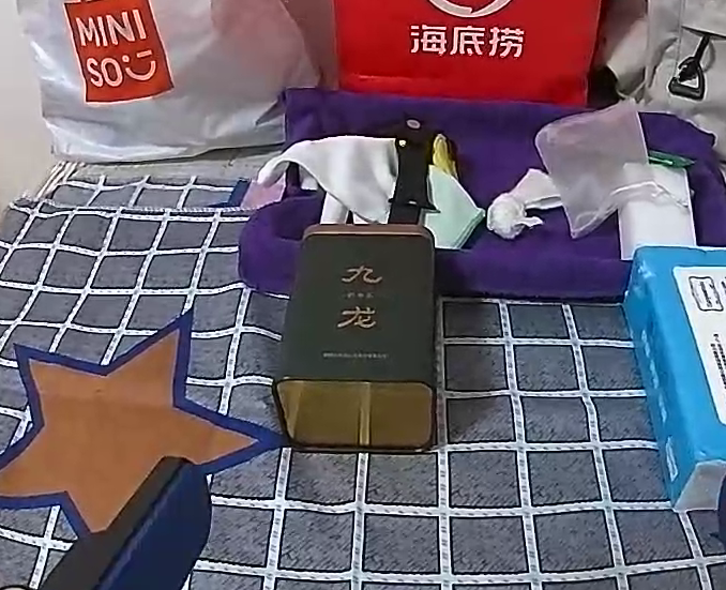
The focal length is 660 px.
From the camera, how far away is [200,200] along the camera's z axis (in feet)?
1.693

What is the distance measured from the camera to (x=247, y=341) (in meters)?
0.406

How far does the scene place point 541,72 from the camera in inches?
21.00

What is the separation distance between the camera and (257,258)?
1.392ft

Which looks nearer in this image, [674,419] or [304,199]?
[674,419]

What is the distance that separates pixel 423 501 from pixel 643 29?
458mm

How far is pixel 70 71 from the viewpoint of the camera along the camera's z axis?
1.616ft

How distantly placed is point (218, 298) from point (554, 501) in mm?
250

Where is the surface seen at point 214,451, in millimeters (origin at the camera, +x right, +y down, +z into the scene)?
(-83, 86, 352)

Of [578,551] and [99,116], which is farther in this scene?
[99,116]

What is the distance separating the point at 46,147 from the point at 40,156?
0.021 metres

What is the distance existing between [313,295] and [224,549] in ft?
0.462

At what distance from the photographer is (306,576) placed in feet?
0.971

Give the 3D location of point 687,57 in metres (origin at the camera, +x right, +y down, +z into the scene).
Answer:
(0.285, -0.215, 0.509)

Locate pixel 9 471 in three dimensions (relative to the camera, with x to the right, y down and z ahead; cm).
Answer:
(-21.2, 10.2, 33.9)

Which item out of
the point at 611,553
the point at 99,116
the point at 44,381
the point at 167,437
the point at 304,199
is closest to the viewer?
the point at 611,553

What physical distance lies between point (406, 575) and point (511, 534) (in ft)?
0.187

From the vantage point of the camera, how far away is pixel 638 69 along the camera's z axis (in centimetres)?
53.7

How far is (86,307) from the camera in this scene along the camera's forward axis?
43.9 cm

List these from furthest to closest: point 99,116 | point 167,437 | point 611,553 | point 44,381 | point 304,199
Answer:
point 99,116 → point 304,199 → point 44,381 → point 167,437 → point 611,553

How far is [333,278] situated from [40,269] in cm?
25.7

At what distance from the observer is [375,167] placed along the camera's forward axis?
0.461 metres

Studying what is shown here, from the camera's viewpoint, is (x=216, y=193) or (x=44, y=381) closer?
(x=44, y=381)
